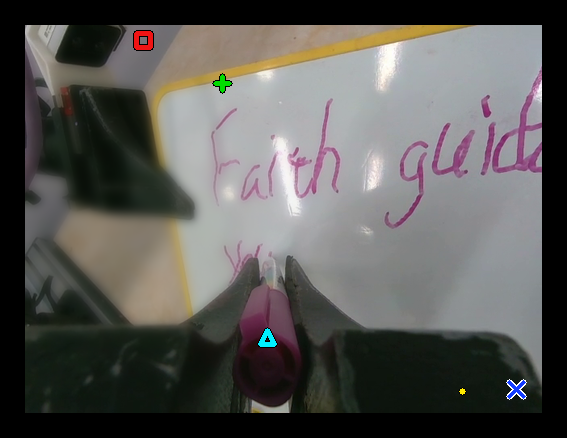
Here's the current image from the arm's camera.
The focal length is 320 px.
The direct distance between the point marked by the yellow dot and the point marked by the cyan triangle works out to 5 centimeters.
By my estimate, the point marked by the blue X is 4 centimeters from the camera.
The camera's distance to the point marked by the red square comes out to 67 centimeters.
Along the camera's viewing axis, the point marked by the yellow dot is 4 centimeters out.
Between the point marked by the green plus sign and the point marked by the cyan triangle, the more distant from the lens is the point marked by the green plus sign.
